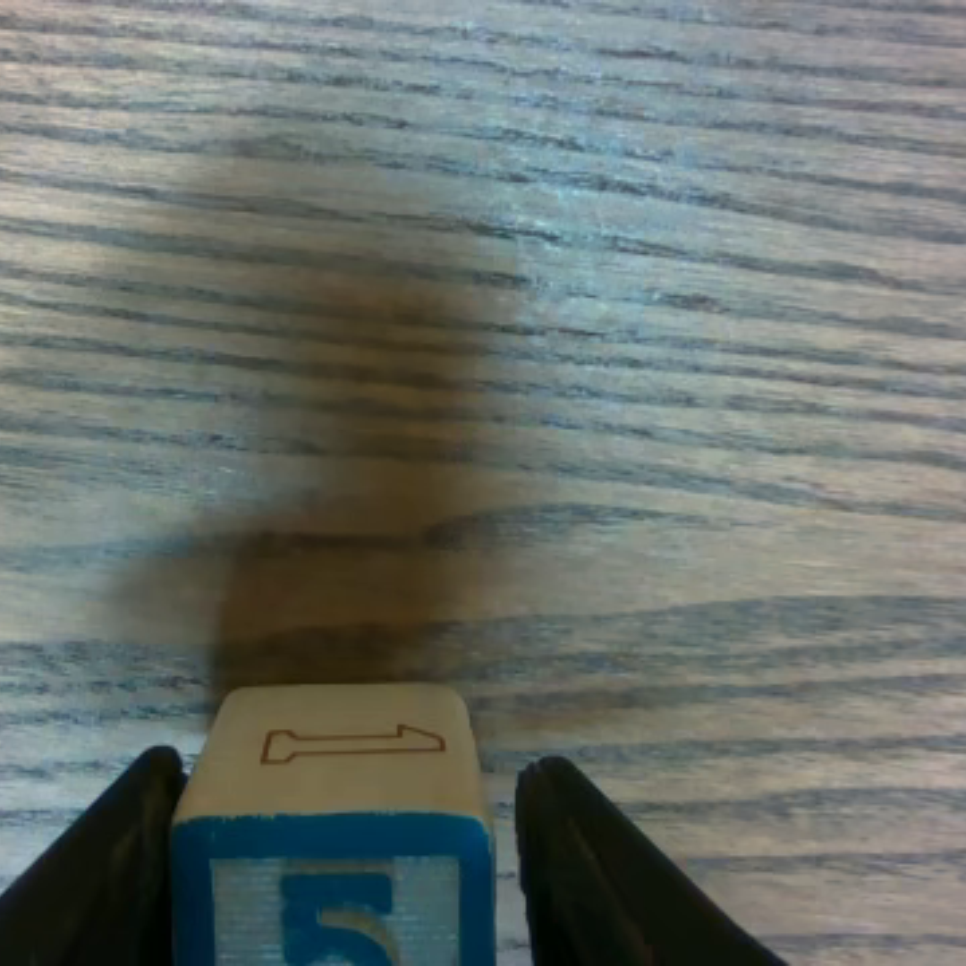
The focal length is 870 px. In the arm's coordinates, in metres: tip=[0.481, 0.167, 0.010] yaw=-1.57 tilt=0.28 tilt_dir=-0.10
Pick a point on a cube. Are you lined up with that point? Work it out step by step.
Cube: at (336, 819)
Going straight down, the gripper lands at: (376, 799)
Error right in the image ≈ -0.004 m
Error up in the image ≈ 0.009 m (as if seen from straight overhead; perspective puts the point's pixel below the landing spot)
Image right, in the arm's axes = (cos(yaw), sin(yaw)) = (cos(-1.57), sin(-1.57)) = (0.001, -1.000)
Image up, in the arm's axes = (-sin(yaw), cos(yaw)) = (1.000, 0.001)
Move = error right × image right + error up × image up = -0.004 × (0.001, -1.000) + 0.009 × (1.000, 0.001) = (0.009, 0.004) m
Goal = tip + move = (0.481, 0.167) + (0.009, 0.004) = (0.490, 0.171) m
Distance to move = √(0.009² + 0.004²) = 0.010 m
Lined up (within 0.02 m)? 0.010 < 0.02, so yes
